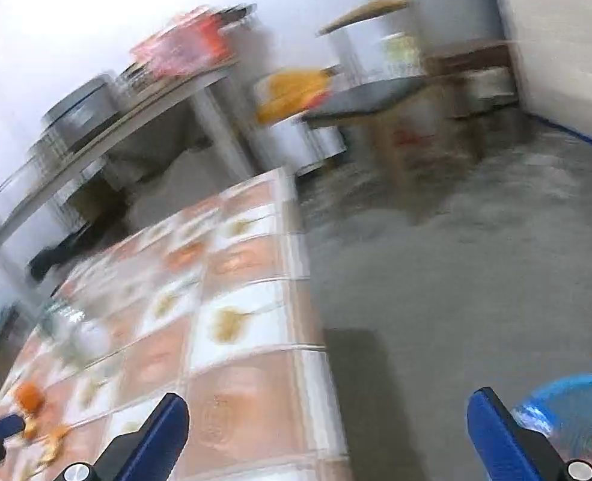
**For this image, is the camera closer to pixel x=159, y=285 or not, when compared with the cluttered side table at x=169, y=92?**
Yes.

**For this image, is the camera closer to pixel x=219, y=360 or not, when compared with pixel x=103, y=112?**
Yes.

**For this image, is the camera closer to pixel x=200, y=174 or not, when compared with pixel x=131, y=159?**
Yes.

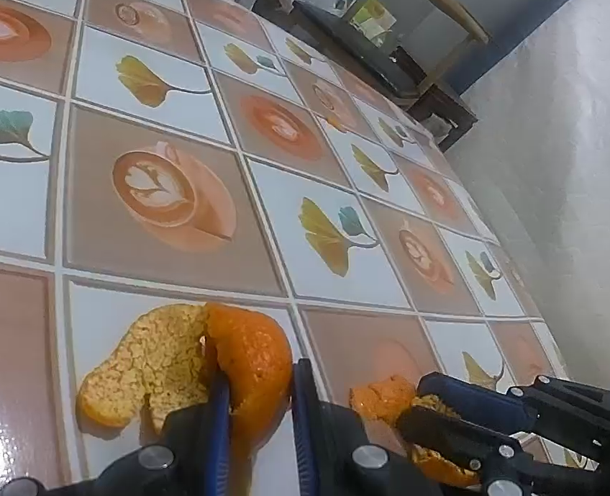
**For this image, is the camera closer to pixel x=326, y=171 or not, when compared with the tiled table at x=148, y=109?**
No.

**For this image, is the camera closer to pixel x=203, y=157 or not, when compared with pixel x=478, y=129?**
Yes.

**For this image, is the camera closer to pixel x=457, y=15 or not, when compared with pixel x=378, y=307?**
No.

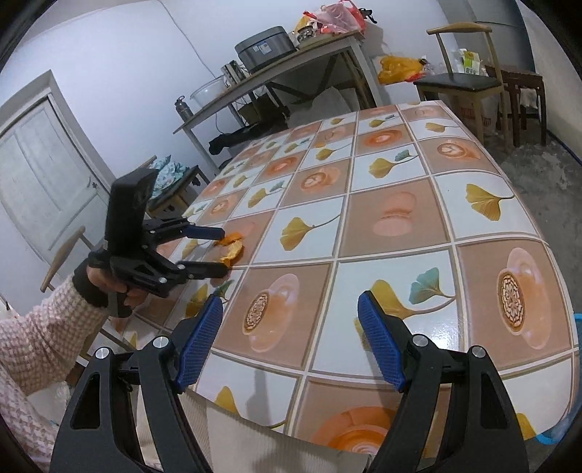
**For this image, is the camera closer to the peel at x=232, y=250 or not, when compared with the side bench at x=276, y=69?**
Yes.

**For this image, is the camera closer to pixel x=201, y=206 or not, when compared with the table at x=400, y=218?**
No.

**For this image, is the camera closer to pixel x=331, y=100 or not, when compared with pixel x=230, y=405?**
No.

